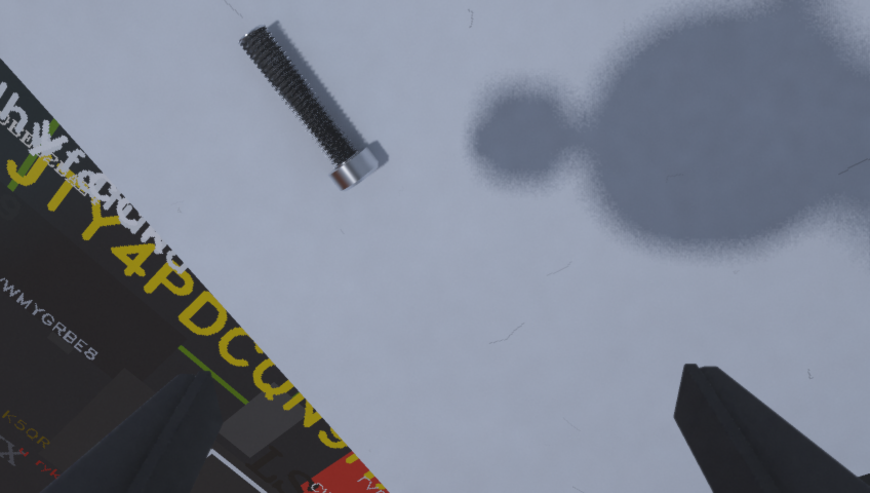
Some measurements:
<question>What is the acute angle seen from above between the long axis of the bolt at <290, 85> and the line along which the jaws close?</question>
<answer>56°.</answer>
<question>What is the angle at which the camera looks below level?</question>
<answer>63°.</answer>
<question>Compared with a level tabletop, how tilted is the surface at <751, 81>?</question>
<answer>0°.</answer>
